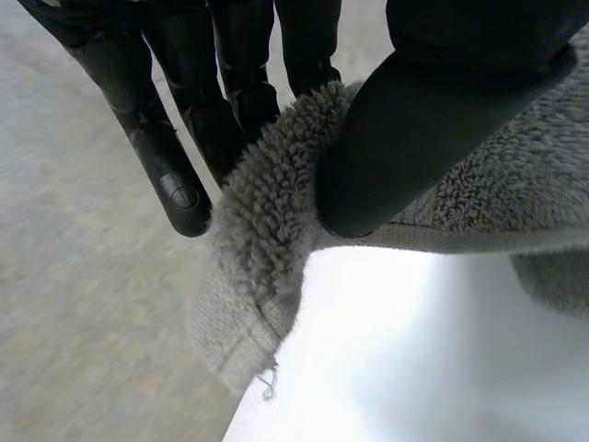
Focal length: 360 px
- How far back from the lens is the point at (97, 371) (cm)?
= 51.9
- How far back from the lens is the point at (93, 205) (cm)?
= 53.5
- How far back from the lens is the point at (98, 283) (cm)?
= 53.0
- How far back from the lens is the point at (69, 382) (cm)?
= 50.4
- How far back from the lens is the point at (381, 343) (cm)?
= 39.0
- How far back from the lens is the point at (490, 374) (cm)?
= 27.3
